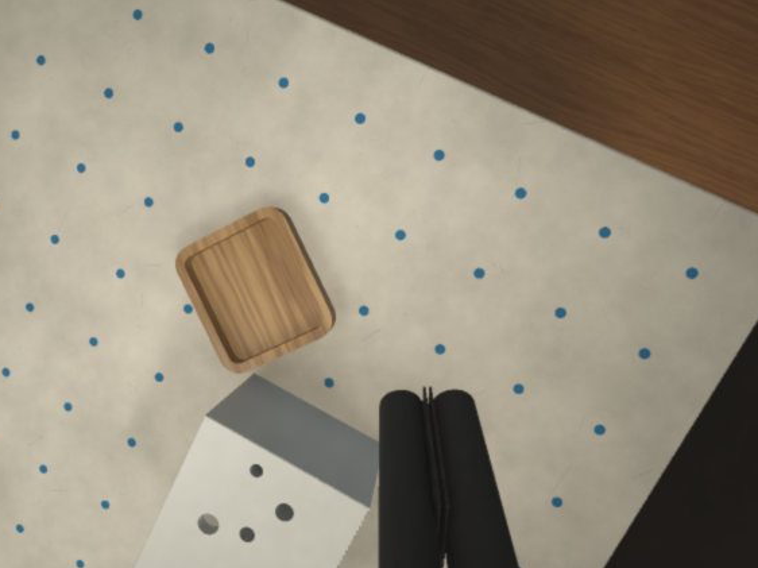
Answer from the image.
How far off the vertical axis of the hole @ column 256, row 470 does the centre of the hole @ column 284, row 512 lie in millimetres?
27
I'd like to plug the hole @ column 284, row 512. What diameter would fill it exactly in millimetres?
11
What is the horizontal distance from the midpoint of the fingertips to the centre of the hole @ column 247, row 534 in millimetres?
158
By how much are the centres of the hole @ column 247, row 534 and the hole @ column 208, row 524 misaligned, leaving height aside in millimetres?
23
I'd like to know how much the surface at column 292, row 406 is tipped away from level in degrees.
90
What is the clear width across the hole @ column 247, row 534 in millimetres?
9
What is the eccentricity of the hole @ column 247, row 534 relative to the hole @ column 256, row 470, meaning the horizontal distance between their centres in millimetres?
38
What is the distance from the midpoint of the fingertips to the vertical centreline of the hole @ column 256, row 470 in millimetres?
126
